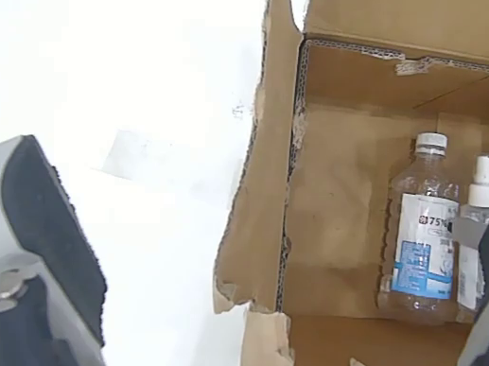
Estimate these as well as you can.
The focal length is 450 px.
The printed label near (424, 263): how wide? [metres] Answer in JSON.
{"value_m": 0.051}
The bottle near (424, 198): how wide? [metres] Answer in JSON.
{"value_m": 0.060}
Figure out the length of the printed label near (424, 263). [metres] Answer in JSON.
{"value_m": 0.089}
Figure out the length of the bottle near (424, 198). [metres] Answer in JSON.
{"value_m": 0.179}
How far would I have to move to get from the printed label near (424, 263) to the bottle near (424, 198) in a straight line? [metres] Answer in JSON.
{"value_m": 0.059}
